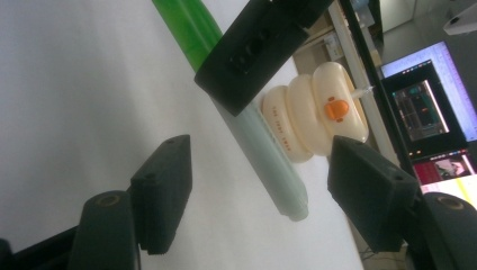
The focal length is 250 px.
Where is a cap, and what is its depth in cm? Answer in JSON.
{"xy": [272, 169], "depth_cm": 10.9}
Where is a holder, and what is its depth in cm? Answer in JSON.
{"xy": [314, 113], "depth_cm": 25.3}
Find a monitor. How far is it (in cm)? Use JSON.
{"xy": [428, 106], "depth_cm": 226.6}
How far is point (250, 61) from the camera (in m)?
0.09
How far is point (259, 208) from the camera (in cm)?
22.7
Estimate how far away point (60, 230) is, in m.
0.10
